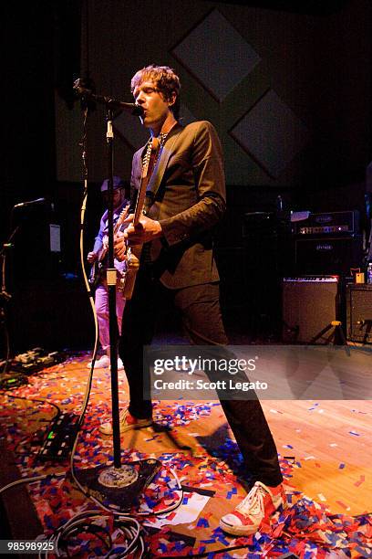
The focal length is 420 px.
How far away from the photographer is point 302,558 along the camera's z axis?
1.35m

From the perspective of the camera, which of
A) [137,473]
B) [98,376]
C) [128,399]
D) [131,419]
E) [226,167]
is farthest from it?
[226,167]

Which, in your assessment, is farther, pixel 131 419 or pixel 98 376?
pixel 98 376

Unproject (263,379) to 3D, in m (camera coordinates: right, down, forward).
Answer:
(0.66, 0.85, 3.60)

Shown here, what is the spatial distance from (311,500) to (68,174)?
5.07 m

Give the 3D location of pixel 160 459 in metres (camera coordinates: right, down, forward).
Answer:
(-0.13, 0.89, 2.09)

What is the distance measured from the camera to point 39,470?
2021mm

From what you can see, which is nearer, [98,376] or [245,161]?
[98,376]

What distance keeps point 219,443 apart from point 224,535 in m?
0.83

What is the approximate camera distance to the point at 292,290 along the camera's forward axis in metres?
5.01

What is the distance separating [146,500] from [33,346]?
11.6ft

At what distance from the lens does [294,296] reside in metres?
4.97

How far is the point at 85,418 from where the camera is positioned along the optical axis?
2.74m

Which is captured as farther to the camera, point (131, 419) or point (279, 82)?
point (279, 82)

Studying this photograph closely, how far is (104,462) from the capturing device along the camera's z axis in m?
2.08

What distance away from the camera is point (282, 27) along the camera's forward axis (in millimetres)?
6945

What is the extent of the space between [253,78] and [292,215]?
116 inches

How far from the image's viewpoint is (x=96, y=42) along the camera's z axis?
594 centimetres

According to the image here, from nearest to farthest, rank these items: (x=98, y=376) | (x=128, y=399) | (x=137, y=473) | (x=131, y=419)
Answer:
(x=137, y=473) < (x=131, y=419) < (x=128, y=399) < (x=98, y=376)

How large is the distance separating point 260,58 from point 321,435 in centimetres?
635

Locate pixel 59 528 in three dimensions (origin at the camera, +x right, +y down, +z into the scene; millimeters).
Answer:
(-452, 889, 1507)

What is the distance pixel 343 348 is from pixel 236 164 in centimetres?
343

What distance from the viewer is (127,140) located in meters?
6.07
